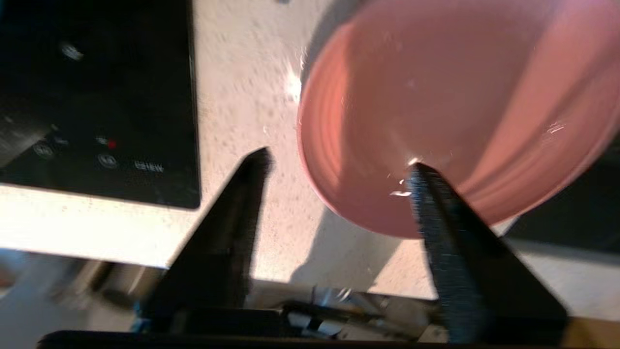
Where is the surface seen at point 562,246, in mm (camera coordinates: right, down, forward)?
(257, 70, 320)

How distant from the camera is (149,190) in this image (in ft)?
0.888

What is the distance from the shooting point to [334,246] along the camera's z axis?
323 millimetres

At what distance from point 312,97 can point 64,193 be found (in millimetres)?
240

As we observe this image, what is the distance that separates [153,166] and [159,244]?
0.345ft

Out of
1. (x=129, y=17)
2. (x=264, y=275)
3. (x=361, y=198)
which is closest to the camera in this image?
(x=129, y=17)

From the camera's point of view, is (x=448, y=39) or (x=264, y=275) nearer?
(x=448, y=39)

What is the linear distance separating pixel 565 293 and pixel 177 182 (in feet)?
1.479

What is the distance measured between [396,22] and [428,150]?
9.8cm

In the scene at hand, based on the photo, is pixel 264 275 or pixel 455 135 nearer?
pixel 455 135

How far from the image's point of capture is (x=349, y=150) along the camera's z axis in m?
0.237

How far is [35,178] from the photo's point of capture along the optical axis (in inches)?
10.29

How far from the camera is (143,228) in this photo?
306 millimetres

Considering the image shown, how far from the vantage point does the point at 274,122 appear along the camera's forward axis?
0.236 m

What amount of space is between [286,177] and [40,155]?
19.6 cm

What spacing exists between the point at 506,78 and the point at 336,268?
0.236 m

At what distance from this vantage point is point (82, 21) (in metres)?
0.189

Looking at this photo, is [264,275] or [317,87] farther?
[264,275]

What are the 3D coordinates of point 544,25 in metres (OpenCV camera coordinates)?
(0.142, -0.093, 0.191)

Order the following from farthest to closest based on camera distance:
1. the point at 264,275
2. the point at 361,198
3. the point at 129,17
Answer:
1. the point at 264,275
2. the point at 361,198
3. the point at 129,17

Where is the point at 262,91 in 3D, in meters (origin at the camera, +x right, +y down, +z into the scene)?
(-0.034, -0.061, 0.221)

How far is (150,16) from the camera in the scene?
0.188 metres

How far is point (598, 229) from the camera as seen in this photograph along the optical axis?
30.5 cm
